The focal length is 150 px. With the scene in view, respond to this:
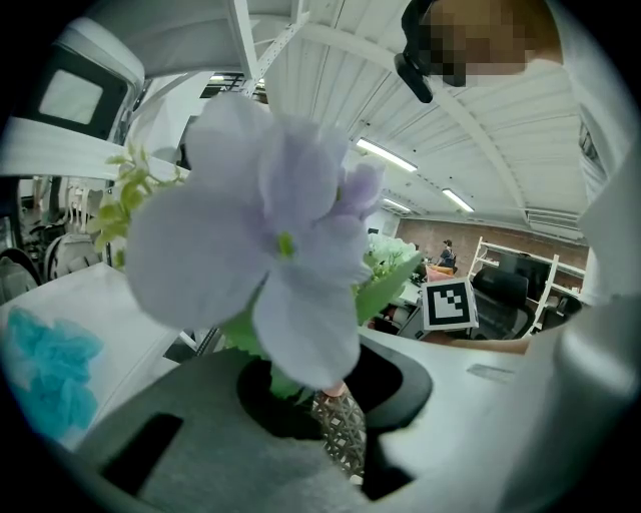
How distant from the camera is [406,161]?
83.99 inches

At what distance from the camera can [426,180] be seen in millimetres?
2987

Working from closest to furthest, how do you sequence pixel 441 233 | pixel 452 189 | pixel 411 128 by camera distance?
pixel 411 128 → pixel 452 189 → pixel 441 233

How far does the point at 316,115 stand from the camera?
2110 millimetres

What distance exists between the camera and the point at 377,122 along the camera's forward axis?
1873 millimetres

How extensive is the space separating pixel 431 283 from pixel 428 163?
344.1 centimetres

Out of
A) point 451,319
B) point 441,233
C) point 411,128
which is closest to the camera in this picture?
point 451,319

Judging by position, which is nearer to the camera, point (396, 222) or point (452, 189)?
point (452, 189)

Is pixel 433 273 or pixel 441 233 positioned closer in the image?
pixel 433 273

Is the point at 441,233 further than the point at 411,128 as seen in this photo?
Yes

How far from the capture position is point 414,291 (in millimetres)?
3387

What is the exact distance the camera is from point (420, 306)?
0.187m

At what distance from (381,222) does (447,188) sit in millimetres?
2110

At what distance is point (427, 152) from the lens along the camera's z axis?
6.831ft

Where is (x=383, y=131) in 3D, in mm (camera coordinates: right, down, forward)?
(1007, -2072, 2041)

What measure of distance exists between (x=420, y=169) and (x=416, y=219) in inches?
90.10

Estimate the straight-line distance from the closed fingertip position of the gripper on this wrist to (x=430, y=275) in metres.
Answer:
2.332

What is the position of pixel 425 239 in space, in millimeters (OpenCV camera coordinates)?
(3207, -462, 4241)

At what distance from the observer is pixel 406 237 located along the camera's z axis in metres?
4.743

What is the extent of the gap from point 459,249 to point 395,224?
203.1cm

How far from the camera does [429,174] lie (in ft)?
8.900

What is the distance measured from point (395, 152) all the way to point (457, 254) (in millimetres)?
3242

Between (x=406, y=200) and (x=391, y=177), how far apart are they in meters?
1.204

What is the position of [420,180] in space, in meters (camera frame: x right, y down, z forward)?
(2.330, -1.778, 3.074)

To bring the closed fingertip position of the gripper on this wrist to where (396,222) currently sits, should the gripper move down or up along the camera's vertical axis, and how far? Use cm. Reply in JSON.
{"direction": "up", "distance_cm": 104.2}

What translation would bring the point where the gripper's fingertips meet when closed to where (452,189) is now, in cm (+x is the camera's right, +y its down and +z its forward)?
(304.2, -158.9, 267.5)
